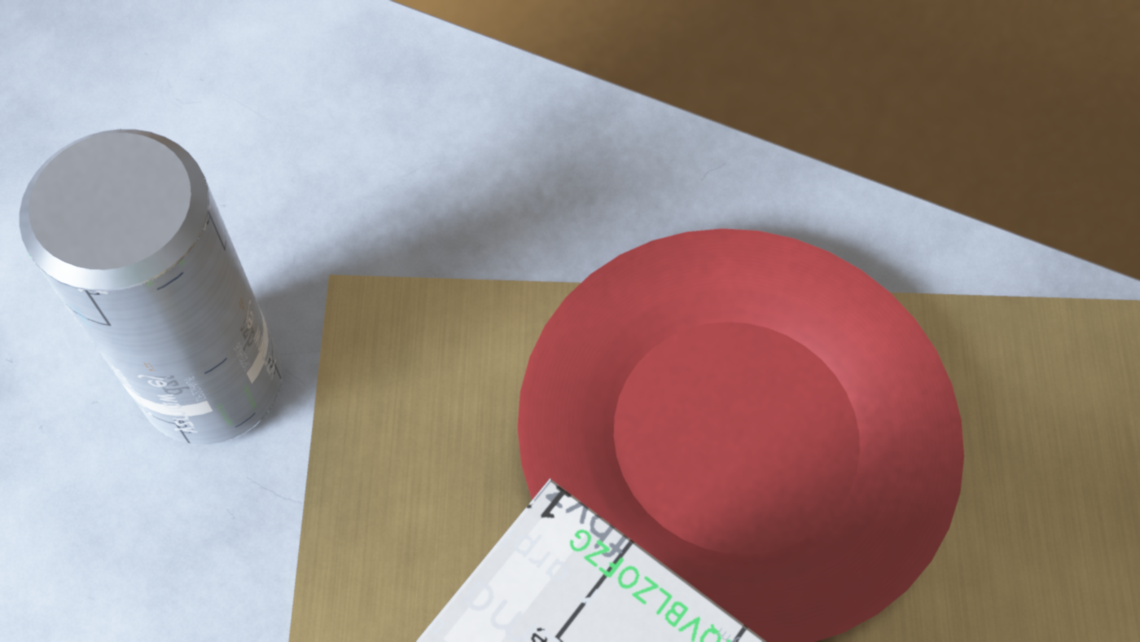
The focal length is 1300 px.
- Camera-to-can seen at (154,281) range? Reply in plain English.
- Seen from the camera, the can seen at (154,281) lies at a depth of 36.4 cm.
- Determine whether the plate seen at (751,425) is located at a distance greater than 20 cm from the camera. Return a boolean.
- True
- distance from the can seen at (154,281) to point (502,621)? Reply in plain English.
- Measured in 3D, the distance from the can seen at (154,281) to point (502,621) is 15.0 cm.
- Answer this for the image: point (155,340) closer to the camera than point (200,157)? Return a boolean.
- True
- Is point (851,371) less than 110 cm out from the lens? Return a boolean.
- True
